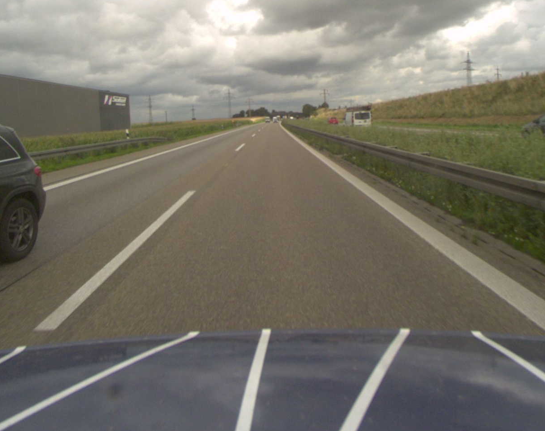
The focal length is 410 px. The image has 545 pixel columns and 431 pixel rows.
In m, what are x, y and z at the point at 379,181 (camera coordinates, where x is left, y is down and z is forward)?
(-2.70, -0.89, 10.39)

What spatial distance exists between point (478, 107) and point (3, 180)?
49919mm

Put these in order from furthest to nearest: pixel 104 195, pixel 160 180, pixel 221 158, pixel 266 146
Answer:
pixel 266 146
pixel 221 158
pixel 160 180
pixel 104 195

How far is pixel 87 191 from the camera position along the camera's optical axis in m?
10.5

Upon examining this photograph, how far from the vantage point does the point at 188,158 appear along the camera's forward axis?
60.7ft

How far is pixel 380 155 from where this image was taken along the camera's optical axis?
10.5m

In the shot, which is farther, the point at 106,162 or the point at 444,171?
the point at 106,162

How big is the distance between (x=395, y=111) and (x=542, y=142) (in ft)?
241

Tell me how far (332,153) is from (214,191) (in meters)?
9.19

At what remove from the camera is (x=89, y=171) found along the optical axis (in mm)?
14893

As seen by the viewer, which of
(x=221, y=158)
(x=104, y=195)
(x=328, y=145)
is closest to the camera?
(x=104, y=195)

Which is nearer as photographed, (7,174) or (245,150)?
(7,174)

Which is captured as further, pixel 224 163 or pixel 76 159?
pixel 76 159

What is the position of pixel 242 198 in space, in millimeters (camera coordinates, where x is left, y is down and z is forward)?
(649, -396, 8873)

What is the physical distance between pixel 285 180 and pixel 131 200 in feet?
13.1

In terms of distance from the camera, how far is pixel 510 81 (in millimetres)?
45802

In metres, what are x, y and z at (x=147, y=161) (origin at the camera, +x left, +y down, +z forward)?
(5.35, -2.30, 17.37)

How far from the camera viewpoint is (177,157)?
62.5 ft

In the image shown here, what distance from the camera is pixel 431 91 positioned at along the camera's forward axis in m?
70.2

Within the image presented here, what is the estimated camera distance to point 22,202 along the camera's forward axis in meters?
4.87

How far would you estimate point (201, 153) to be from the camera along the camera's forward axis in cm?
2056

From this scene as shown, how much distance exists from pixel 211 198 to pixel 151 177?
4387 mm

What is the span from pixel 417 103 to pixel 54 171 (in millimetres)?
66004
